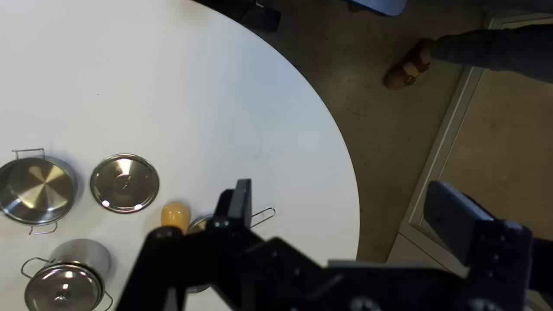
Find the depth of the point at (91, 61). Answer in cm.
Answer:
about 45.2 centimetres
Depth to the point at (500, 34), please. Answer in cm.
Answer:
about 100.0 centimetres
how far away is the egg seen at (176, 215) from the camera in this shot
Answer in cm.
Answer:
about 50.2 centimetres
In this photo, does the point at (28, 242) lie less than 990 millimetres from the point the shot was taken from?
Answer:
yes
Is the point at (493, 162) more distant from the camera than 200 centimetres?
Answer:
no
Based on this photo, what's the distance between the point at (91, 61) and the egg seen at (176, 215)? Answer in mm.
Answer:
about 255 millimetres
